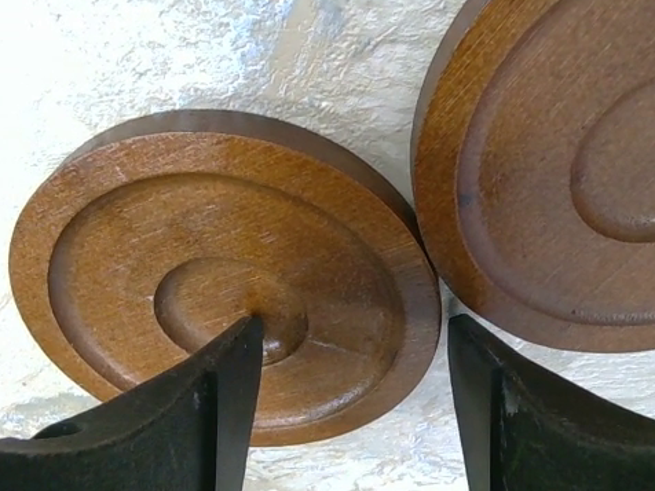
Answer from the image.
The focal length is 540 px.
Q1. Work out how far the spot at (302,193) is from the camera's viewpoint. Report lengths in cm.
A1. 11.7cm from the camera.

Q2. Report the depth value at the spot at (79,43). Report lengths in cm.
A2. 11.2cm from the camera.

Q3. Nearer to camera: the spot at (370,330), or the spot at (384,235)?
A3. The closer one is the spot at (384,235).

Q4. the depth at the spot at (143,99), in cm?
A4. That's 11.8cm.

Q5. Say the depth of the spot at (335,359). Report lengths in cm.
A5. The camera is 15.1cm from the spot at (335,359).

Q6. From the spot at (384,235), how far is the spot at (350,286), in cm?
A6. Somewhere around 1.9cm.

